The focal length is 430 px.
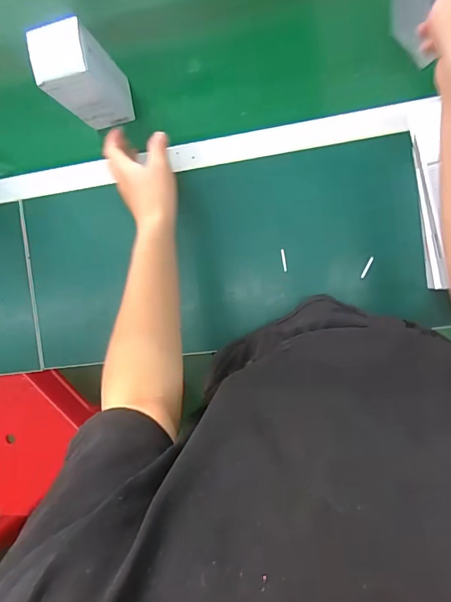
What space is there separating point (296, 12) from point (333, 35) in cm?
6.0

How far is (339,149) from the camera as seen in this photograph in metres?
0.60

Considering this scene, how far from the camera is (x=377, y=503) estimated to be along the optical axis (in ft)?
0.73

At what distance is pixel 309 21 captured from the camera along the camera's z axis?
0.60 metres

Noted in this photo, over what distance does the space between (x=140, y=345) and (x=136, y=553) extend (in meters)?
0.27

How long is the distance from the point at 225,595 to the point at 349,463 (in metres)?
0.11

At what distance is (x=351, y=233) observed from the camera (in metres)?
0.64

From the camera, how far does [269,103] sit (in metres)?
0.68

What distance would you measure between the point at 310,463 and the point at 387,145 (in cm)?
47.9

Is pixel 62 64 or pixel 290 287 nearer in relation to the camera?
pixel 62 64

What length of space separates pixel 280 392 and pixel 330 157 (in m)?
0.39

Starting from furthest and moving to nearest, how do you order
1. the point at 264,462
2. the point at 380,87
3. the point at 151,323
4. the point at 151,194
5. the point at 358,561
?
the point at 380,87 → the point at 151,194 → the point at 151,323 → the point at 264,462 → the point at 358,561

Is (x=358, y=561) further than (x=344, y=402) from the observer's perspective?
No

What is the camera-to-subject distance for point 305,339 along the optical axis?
0.49 m

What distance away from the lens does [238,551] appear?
202 millimetres

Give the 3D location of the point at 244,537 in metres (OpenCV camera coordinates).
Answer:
(0.009, 0.116, 0.210)

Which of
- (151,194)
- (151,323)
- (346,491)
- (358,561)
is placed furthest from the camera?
(151,194)

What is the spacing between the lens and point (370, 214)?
24.64 inches

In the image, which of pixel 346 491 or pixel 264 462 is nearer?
pixel 346 491

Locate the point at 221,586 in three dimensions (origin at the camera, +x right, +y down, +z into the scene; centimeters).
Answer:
(-0.2, 12.5, 18.6)

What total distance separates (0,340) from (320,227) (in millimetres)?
782

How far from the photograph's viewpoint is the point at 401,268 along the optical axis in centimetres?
63.4

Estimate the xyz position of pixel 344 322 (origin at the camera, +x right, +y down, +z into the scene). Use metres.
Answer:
(0.145, 0.026, 0.517)
